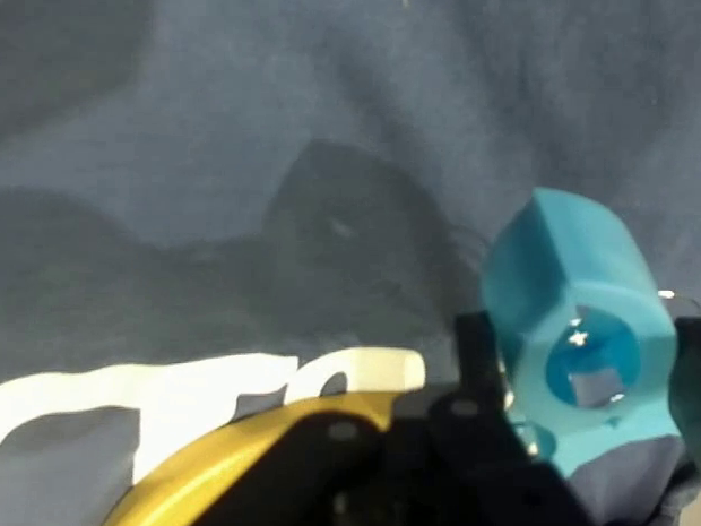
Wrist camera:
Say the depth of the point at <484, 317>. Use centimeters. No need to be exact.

16

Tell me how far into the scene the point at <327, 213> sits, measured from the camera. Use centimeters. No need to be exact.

23

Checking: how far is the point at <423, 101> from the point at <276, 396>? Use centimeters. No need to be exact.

11

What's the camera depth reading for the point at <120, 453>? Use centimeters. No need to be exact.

27

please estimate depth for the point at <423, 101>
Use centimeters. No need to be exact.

21

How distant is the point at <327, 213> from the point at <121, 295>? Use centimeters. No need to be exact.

6

